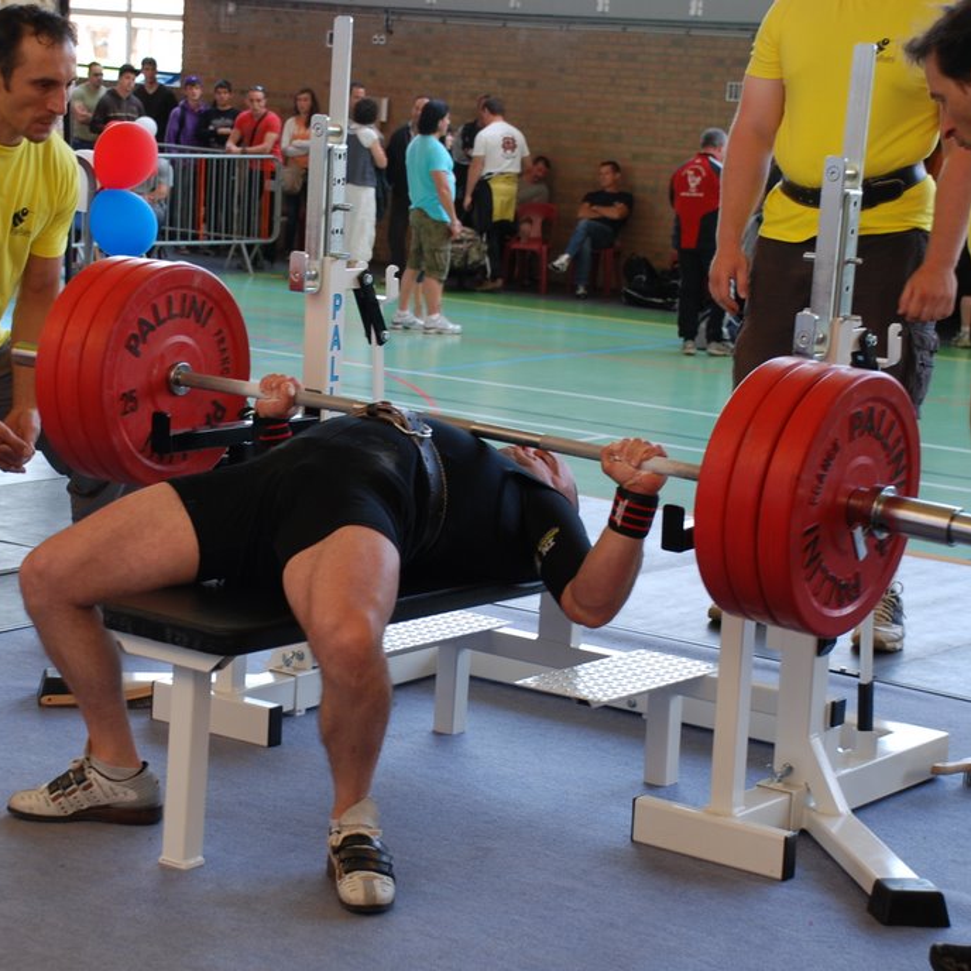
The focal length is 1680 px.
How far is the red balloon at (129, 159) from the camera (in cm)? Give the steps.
Endpoints: (125, 120), (125, 190)
Real span ≈ 25.0 cm
Apparent span = 190 - 120 = 70 px
Distance from the camera = focal length * real span / apparent span = 1680 * 25.0 / 70 = 600.0 cm
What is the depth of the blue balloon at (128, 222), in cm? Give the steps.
Endpoints: (88, 223), (158, 223)
Real span ≈ 25.9 cm
Apparent span = 158 - 88 = 70 px
Distance from the camera = focal length * real span / apparent span = 1680 * 25.9 / 70 = 621.6 cm
